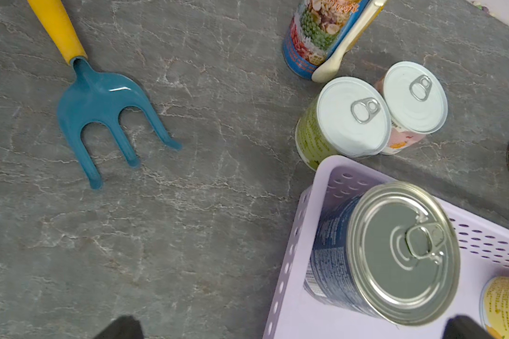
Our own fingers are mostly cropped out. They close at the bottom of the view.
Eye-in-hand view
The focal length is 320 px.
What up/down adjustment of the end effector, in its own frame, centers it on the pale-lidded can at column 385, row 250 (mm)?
Move 54 millimeters down.
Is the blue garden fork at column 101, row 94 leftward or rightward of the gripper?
Left for the blue garden fork at column 101, row 94.
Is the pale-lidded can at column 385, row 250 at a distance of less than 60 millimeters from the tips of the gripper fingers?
no
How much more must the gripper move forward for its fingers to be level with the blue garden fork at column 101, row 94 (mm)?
About 206 millimeters.
